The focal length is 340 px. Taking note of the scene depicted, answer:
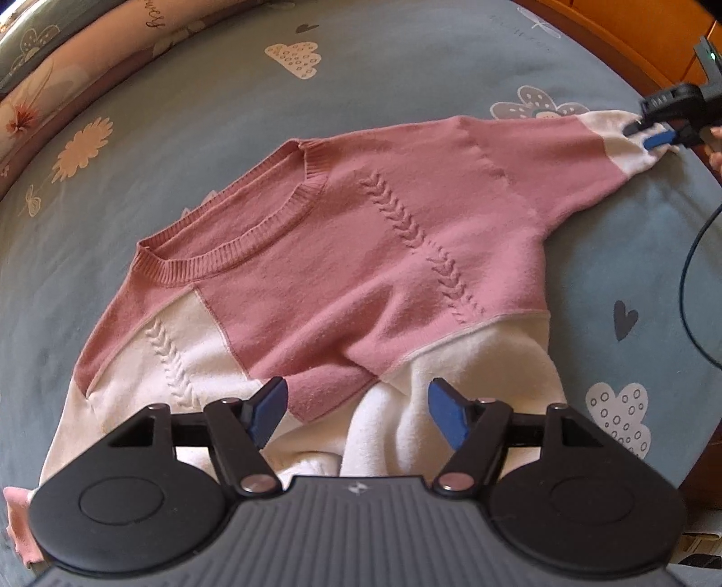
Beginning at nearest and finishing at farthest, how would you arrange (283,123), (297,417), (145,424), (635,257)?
(145,424), (297,417), (635,257), (283,123)

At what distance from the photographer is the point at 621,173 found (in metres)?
0.277

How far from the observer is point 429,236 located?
0.888 feet

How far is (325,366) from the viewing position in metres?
0.236

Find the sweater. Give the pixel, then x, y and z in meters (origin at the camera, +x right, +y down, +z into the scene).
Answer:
(343, 253), at (-0.011, -0.040, 0.272)

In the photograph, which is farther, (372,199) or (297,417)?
(372,199)

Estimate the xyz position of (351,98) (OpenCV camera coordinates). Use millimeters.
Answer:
(-6, -232, 331)

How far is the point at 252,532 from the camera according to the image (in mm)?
45

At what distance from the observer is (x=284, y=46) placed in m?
0.386

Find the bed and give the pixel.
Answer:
(181, 136)

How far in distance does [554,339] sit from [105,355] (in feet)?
1.325

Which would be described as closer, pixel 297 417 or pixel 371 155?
pixel 297 417

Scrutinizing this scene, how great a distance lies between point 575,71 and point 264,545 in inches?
23.92

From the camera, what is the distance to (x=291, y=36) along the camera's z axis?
0.395m

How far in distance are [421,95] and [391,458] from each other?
36.4cm

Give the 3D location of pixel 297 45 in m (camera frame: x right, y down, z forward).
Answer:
(-0.088, -0.378, 0.383)

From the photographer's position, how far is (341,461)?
22.0 cm

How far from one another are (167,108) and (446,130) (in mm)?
383

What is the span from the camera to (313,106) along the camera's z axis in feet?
1.086
